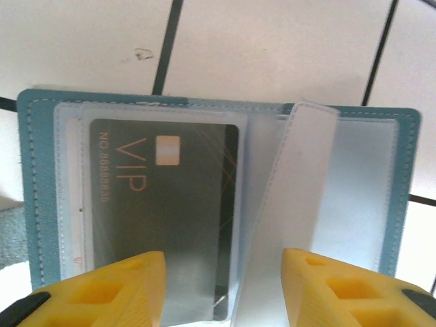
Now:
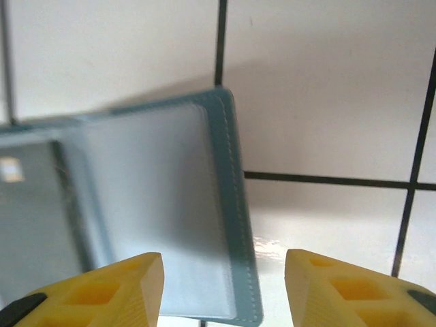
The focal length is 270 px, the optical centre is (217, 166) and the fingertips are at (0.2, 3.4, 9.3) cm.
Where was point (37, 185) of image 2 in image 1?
[194, 173]
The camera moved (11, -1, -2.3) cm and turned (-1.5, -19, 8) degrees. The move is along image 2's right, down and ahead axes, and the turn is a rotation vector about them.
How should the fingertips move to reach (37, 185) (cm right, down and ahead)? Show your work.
In image 1: (194, 173)
Lens distortion: small
Without the rotation = (194, 173) rotated by (1.5, 19, -8) degrees = (285, 163)
Disparity in x = 285 - 37 = 248 px
Pixels from centre = 285 - 217 = 68 px
Depth = (focal length · move right - pixels from centre · move ahead) / disparity = (270 · 11 - 68 · (-2.3)) / 248 = (2970 - (-156.4)) / 248 = 3126.4 / 248 = 12.6 cm
Right of the camera = (x - centre x) · depth / focal length = (37 - 217) · 12.6 / 270 = -8.4 cm
Down from the camera = (y - centre y) · depth / focal length = (185 - 166) · 12.6 / 270 = 0.9 cm
From the fingertips = (right, down, depth) - fingertips = (-8.4, 0.9, 12.6) - (0.2, 3.4, 9.3) = (-8.6, -2.5, 3.3) cm
Between the fingers? no
